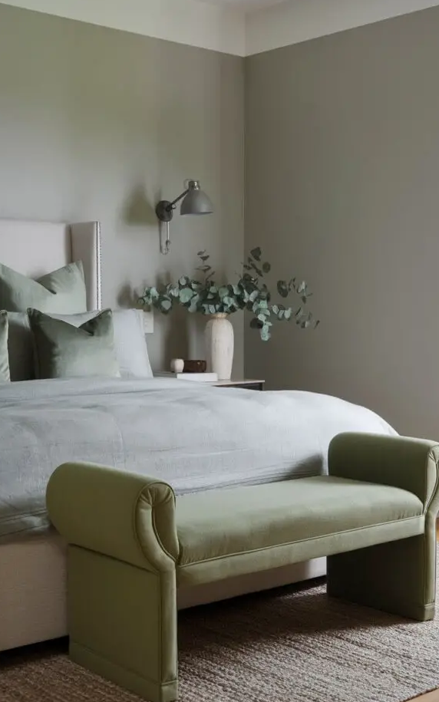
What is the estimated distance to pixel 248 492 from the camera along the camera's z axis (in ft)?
9.77

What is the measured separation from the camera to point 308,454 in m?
3.39

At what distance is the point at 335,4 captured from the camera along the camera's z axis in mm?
5250

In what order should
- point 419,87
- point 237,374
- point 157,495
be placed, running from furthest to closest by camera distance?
point 237,374 > point 419,87 > point 157,495

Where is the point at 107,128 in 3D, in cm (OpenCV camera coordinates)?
(-59, -117, 518)

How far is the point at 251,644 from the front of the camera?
297 cm

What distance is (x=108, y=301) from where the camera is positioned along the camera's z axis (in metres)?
5.22

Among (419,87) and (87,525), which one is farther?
(419,87)

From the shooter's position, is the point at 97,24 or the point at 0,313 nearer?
the point at 0,313

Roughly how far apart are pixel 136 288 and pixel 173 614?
3.11 meters

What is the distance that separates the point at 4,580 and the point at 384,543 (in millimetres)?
1273

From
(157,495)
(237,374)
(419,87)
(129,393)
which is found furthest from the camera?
(237,374)

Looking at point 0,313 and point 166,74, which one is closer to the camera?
point 0,313

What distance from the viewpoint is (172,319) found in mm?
5522

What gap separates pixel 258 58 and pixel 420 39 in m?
1.13

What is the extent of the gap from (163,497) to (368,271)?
300cm

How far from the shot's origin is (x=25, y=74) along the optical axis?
4850 millimetres

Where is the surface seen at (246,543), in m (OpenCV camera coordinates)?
(0.07, 0.52, 2.63)

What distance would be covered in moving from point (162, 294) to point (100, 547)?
2787 millimetres

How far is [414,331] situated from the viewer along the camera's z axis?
4.96 meters

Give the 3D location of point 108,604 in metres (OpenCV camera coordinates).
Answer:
(-0.30, 0.67, 2.60)

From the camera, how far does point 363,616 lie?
10.6 feet

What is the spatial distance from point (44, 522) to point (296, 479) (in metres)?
0.97
